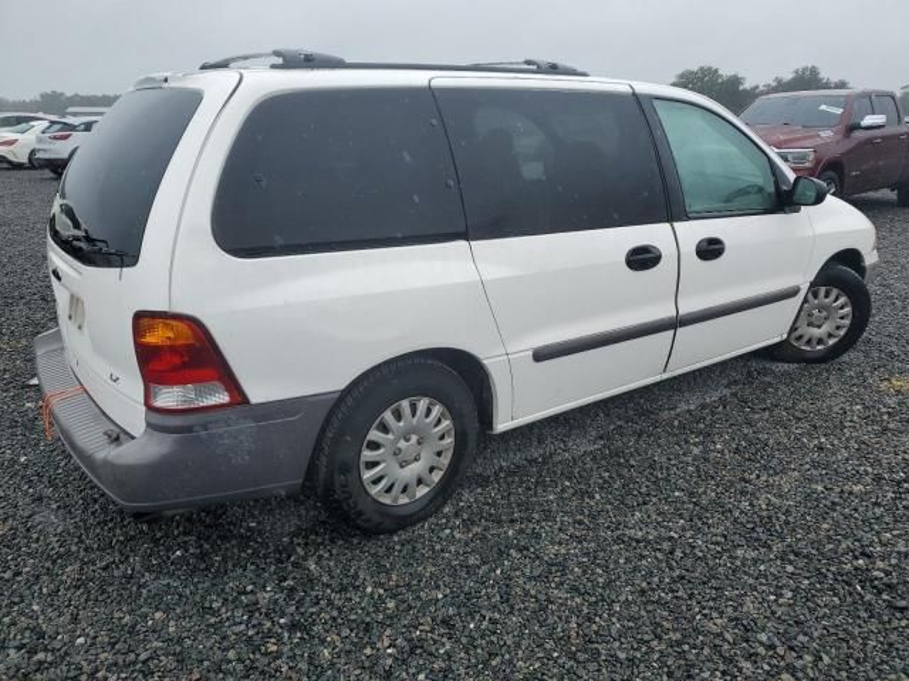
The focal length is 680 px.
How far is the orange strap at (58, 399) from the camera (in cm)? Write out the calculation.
Endpoints: (81, 386), (45, 437)
True span ≈ 23.8 cm
Span in the image = √((81 − 45)² + (437 − 386)²) = 62 px
Depth = focal length × true span ÷ span in the image = 680 × 23.8 ÷ 62 = 261.0 cm
